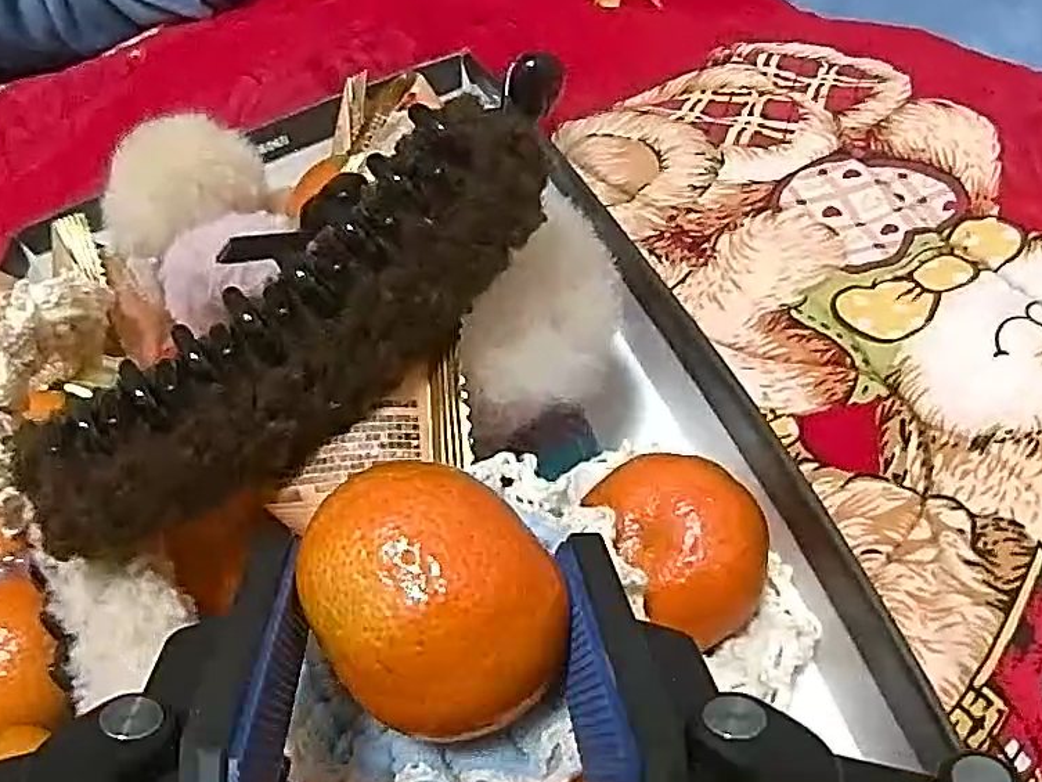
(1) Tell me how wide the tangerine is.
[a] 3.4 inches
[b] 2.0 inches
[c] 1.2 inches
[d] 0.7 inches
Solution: c
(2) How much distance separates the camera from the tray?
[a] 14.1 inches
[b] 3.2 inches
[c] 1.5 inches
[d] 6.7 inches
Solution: d
